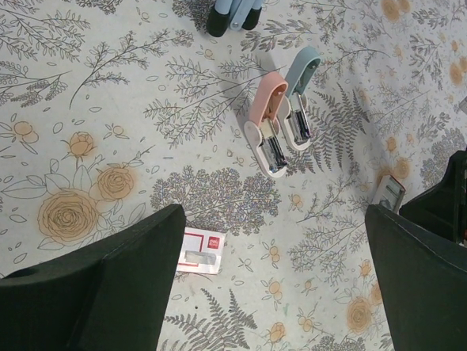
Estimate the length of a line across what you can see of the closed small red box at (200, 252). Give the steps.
True span ≈ 3.7 cm
Edges: (197, 273), (205, 230)
Apparent span = √((205 - 197)² + (273 - 230)²) = 44 px
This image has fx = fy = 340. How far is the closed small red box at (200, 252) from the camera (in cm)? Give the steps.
Distance from the camera = focal length · true span / apparent span = 340 · 3.7 / 44 = 28.6 cm
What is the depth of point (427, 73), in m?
0.547
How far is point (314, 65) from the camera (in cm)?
32.5
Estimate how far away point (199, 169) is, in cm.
31.7
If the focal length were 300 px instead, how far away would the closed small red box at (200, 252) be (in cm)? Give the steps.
Distance from the camera = focal length · true span / apparent span = 300 · 3.7 / 44 = 25.2 cm
